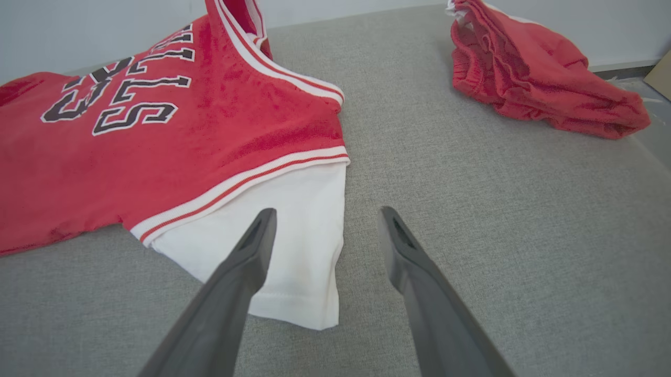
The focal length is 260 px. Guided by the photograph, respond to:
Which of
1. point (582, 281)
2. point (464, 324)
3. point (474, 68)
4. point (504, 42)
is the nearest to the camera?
point (464, 324)

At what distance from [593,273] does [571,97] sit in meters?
0.138

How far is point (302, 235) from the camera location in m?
0.179

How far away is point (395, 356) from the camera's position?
0.493 ft

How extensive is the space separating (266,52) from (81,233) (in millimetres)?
223

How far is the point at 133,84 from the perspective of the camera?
21.7cm

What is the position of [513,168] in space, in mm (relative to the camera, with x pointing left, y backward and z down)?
(-143, -202, -31)

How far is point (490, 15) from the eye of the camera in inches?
8.28

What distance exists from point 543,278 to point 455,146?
0.383ft

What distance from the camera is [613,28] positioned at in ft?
1.990

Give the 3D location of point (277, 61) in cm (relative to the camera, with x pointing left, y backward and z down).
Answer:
(6.8, -29.8, -17.1)

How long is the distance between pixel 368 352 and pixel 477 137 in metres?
0.192

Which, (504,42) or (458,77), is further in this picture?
(458,77)

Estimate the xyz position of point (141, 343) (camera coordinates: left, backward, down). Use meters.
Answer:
(0.125, -0.160, 0.088)

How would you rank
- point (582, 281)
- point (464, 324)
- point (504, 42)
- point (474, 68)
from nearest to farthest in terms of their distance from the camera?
1. point (464, 324)
2. point (582, 281)
3. point (504, 42)
4. point (474, 68)

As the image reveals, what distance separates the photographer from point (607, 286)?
152 mm

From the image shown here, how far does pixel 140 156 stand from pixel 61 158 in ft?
0.261

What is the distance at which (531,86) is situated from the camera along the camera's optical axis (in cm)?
18.9

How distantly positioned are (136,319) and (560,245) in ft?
0.951

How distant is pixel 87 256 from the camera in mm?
187

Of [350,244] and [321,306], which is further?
[350,244]

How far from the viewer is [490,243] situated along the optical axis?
0.175 m
